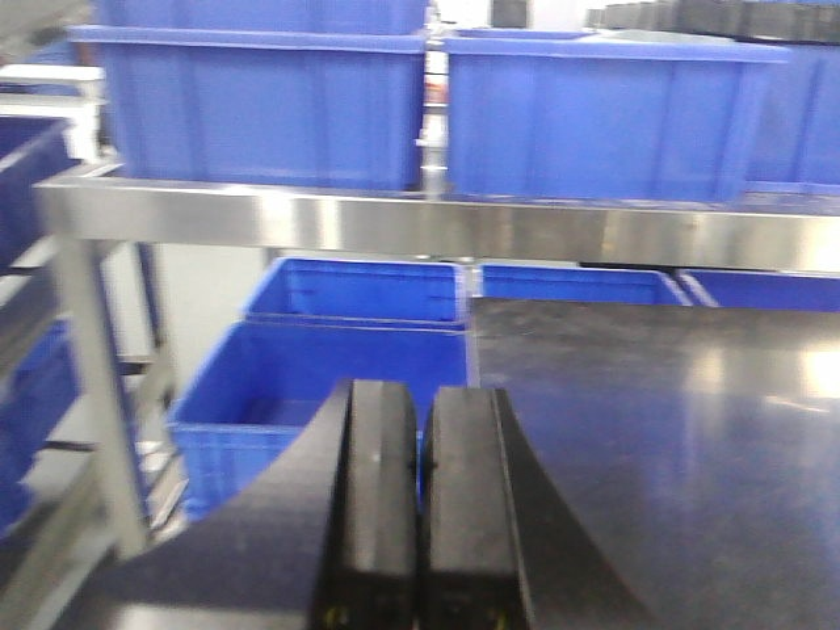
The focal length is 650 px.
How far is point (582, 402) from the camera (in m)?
0.506
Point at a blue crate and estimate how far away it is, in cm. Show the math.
Pixel: (260, 108)
Opposite edges: (112, 104), (422, 113)
Size in the image = √((422 - 112)² + (113 - 104)²) = 310 px
Physical size ≈ 32.7 cm
Depth = focal length · physical size / size in the image = 650 · 32.7 / 310 = 68.6 cm
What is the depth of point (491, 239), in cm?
67.9
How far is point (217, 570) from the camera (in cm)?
6.6
